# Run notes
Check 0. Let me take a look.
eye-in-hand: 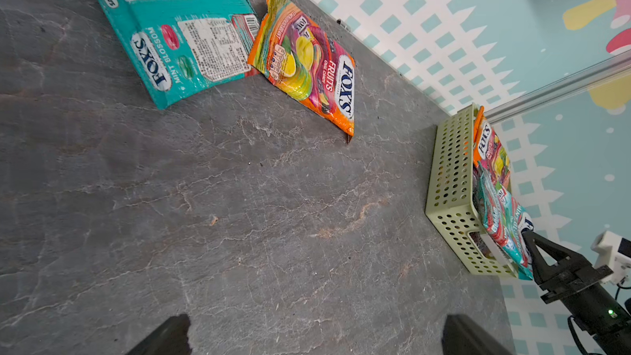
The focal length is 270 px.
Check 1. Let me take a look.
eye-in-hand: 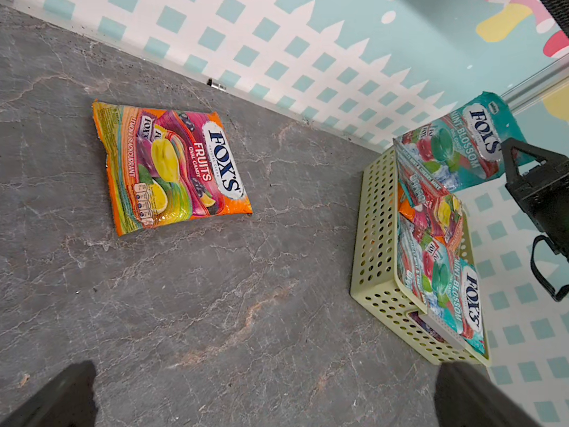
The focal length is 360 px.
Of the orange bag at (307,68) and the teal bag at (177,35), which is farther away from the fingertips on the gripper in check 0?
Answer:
The orange bag.
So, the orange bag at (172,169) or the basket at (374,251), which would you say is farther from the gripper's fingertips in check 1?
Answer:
The basket.
